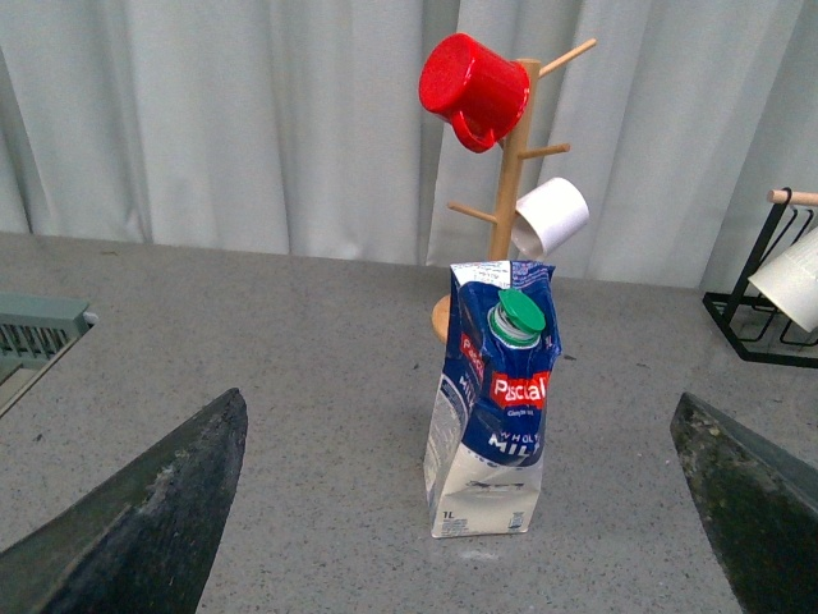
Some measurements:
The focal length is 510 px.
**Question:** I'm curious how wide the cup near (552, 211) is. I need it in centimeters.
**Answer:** around 8.5 centimeters

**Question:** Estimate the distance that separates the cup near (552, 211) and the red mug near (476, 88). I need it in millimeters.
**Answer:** around 166 millimeters

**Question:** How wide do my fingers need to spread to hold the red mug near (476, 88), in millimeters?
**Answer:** around 93 millimeters

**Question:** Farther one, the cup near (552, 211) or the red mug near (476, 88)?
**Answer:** the cup

